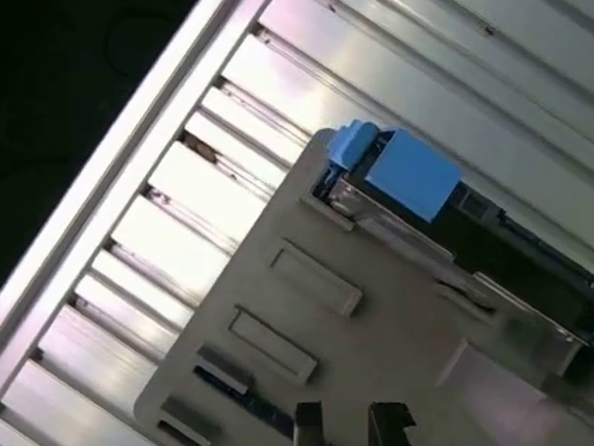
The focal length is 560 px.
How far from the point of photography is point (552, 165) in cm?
33.6

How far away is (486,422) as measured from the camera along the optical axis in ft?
1.073

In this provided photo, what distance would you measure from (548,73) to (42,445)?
38.3 cm

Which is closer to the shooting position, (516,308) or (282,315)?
(516,308)

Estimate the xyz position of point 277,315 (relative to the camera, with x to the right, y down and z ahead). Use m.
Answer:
(-0.011, 0.054, 0.329)

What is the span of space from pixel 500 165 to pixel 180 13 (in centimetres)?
99.7

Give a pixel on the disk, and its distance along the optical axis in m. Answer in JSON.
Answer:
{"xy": [485, 242], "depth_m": 0.183}

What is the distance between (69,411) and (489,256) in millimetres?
275

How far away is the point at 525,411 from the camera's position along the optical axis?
0.328 meters

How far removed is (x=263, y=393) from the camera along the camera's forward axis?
1.078ft

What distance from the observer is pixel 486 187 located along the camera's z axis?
33.9 centimetres

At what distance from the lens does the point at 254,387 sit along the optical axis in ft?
1.076

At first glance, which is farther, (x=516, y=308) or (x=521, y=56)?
(x=521, y=56)

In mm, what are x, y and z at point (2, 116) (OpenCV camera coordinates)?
(-616, -223, 1170)

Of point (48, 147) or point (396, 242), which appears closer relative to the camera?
point (396, 242)

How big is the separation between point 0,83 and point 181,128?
1019 mm

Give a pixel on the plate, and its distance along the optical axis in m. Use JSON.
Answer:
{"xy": [330, 336], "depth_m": 0.328}

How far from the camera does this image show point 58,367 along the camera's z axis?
1.126ft

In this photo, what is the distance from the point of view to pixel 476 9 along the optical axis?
1.115 ft
